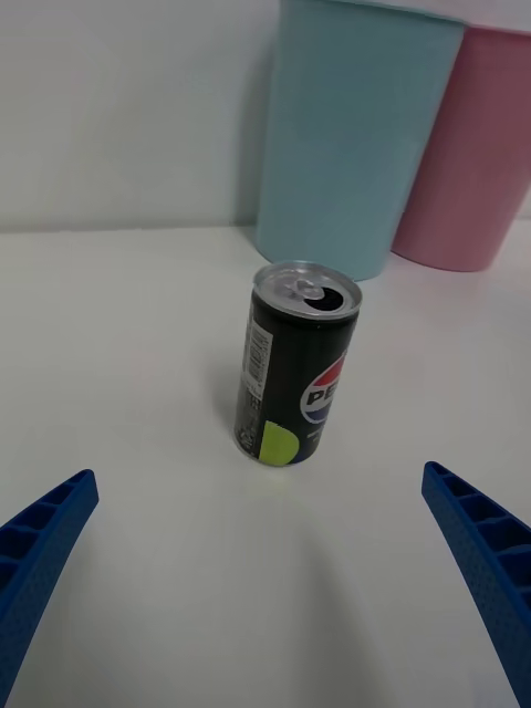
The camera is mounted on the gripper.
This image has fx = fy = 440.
To grasp the can, what opening width is needed? In centimeters, please. Just the number.
Answer:
4.9
How much distance lies between the light blue bin at (351, 114) and the pink bin at (476, 166), point to point? In centimeters, please. Just the number.
Answer:
16.5
How far does the can extend at its longest? In centimeters, please. Just the number.
Answer:
11.3
